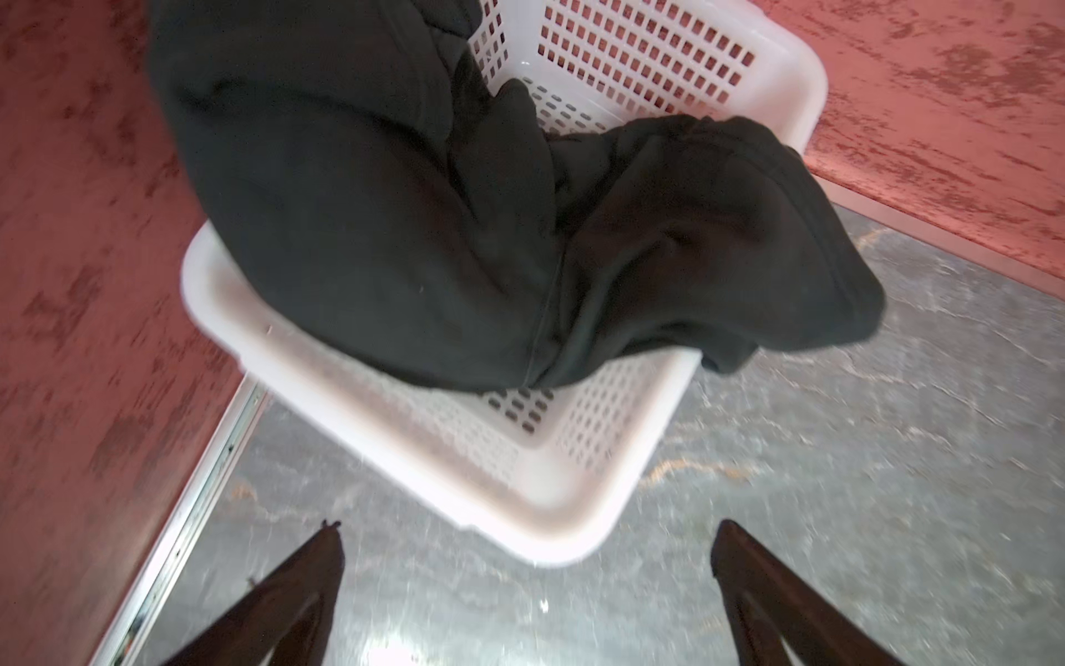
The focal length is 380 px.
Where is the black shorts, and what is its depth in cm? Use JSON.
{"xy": [404, 231], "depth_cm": 20.9}
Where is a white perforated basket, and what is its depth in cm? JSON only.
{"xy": [581, 522], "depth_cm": 19.1}
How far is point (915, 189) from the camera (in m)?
0.350
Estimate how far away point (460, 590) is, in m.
0.277
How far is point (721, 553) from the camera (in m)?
0.091
